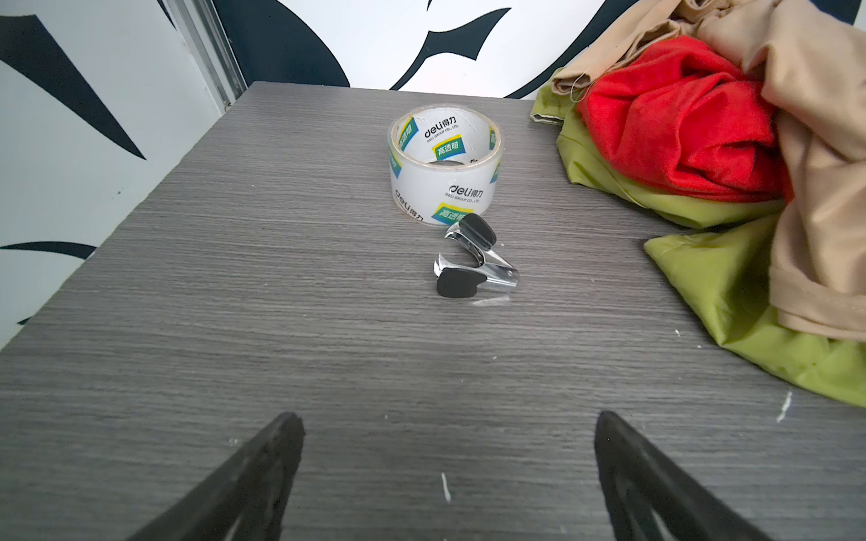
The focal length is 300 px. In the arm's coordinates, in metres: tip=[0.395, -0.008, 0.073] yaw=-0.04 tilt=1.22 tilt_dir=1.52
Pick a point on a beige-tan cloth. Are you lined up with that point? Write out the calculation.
Beige-tan cloth: at (786, 42)
Spot straight below the gripper: (433, 475)
Gap right in the picture ≈ 0.206 m
Gap up in the picture ≈ 0.182 m
Picture right, in the arm's axes = (cos(yaw), sin(yaw)) = (cos(-0.04), sin(-0.04)) = (0.999, -0.040)
Picture up, in the arm's axes = (-sin(yaw), cos(yaw)) = (0.040, 0.999)
Move = gap right × picture right + gap up × picture up = 0.206 × (0.999, -0.040) + 0.182 × (0.040, 0.999) = (0.213, 0.174) m
Target = tip + move = (0.395, -0.008) + (0.213, 0.174) = (0.608, 0.166) m
Distance to move = √(0.213² + 0.174²) = 0.275 m
Lined up (within 0.02 m)? 0.275 ≥ 0.02, so no
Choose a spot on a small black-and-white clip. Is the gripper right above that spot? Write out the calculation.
Small black-and-white clip: at (494, 275)
Spot straight below the gripper: (433, 475)
Gap right in the picture ≈ 0.038 m
Gap up in the picture ≈ 0.098 m
Picture right, in the arm's axes = (cos(yaw), sin(yaw)) = (cos(-0.04), sin(-0.04)) = (0.999, -0.040)
Picture up, in the arm's axes = (-sin(yaw), cos(yaw)) = (0.040, 0.999)
Move = gap right × picture right + gap up × picture up = 0.038 × (0.999, -0.040) + 0.098 × (0.040, 0.999) = (0.042, 0.096) m
Target = tip + move = (0.395, -0.008) + (0.042, 0.096) = (0.437, 0.088) m
Distance to move = √(0.042² + 0.096²) = 0.105 m
Lined up (within 0.02 m)? 0.105 ≥ 0.02, so no
